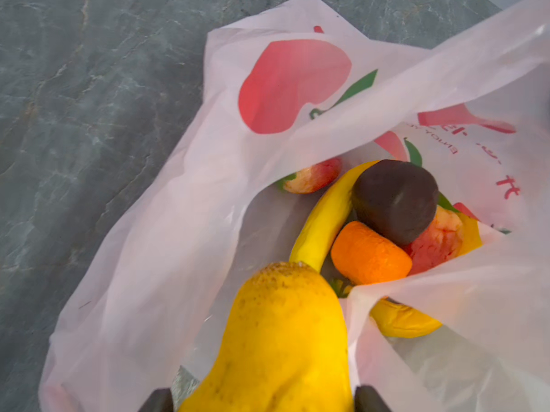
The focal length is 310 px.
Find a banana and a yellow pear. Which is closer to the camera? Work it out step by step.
Banana: pixel (324, 219), depth ~ 23.6 cm
Yellow pear: pixel (283, 342), depth ~ 8.1 cm
Compare the depths: 8.1 < 23.6
Closer to the camera: yellow pear
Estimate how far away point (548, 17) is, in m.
0.106
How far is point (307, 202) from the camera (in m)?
0.277
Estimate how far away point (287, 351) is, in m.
0.080
